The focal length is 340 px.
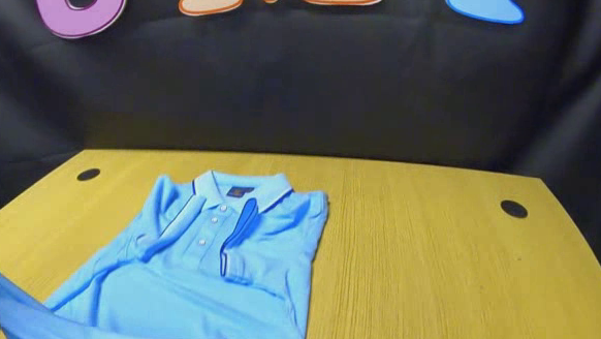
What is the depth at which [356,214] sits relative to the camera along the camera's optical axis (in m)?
0.495

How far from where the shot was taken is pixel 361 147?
0.655 metres

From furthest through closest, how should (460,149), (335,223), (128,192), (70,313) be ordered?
(460,149)
(128,192)
(335,223)
(70,313)

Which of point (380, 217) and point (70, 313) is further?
point (380, 217)

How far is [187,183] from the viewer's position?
579 mm

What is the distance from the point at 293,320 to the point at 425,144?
47.8 cm

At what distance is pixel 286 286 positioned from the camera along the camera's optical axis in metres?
0.350

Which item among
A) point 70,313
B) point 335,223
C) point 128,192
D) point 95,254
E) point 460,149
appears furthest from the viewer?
point 460,149

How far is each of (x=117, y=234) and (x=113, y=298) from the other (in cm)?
14.8

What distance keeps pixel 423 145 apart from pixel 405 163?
0.059 metres

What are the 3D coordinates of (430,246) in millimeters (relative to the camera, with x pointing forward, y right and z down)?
(422, 184, 112)

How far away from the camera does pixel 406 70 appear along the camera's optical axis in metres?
0.563

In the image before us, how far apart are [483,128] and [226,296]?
0.588 m

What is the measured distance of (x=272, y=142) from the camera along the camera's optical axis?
66.9 cm

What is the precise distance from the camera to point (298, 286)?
35.1 cm

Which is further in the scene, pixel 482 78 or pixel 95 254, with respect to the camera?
pixel 482 78

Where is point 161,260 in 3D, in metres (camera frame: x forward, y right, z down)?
(0.380, -0.176, 0.132)

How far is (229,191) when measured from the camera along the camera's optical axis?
0.553 metres

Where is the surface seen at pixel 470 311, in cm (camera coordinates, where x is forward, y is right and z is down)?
(31.2, 20.6, 17.1)

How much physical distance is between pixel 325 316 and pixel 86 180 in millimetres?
579

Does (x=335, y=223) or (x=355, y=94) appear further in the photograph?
(x=355, y=94)

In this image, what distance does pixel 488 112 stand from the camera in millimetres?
576

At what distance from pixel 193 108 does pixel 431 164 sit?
50.4cm
